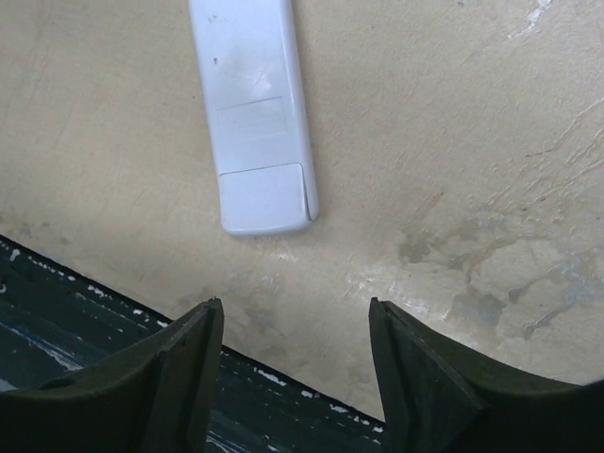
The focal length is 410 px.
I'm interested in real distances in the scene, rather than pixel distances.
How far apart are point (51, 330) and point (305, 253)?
0.208m

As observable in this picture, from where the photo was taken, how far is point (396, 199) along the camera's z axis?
0.716ft

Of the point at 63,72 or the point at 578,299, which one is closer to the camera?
the point at 578,299

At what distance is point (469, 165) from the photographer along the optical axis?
205 millimetres

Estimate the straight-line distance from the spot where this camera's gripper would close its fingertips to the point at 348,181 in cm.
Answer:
9.7

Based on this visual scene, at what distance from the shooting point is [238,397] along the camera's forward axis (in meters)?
0.264

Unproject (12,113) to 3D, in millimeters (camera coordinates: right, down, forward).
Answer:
(-201, -78, 283)

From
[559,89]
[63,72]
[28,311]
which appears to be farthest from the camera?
[28,311]

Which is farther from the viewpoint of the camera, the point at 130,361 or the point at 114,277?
the point at 114,277

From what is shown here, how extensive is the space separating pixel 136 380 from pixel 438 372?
0.058m

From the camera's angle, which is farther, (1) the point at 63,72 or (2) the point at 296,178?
(1) the point at 63,72

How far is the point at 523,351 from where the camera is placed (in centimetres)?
21.2

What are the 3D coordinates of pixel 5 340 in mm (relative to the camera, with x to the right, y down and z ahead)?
(-230, 88, 313)

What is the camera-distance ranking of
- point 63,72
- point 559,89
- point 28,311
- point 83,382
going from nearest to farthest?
point 83,382
point 559,89
point 63,72
point 28,311

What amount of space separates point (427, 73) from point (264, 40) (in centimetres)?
8.3

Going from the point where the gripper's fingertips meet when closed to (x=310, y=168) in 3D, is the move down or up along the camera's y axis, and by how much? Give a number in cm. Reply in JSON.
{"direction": "up", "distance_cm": 5.9}

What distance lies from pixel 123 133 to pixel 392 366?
0.732 feet

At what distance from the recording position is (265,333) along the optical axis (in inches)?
10.01

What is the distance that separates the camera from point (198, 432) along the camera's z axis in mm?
115

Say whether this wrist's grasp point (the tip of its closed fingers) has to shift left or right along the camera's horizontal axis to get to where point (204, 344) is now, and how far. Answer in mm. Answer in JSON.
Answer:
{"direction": "left", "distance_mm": 27}

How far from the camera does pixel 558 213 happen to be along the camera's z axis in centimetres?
19.7

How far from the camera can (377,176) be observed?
0.719 ft

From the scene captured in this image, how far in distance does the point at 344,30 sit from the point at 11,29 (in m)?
0.225

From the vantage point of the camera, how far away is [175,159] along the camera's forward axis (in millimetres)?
252

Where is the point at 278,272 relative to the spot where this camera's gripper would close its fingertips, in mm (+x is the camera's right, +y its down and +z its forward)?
(-12, -1, 97)

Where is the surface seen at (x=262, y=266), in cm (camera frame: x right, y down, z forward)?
(-2.4, 2.4, 24.7)

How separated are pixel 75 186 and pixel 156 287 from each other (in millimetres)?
89
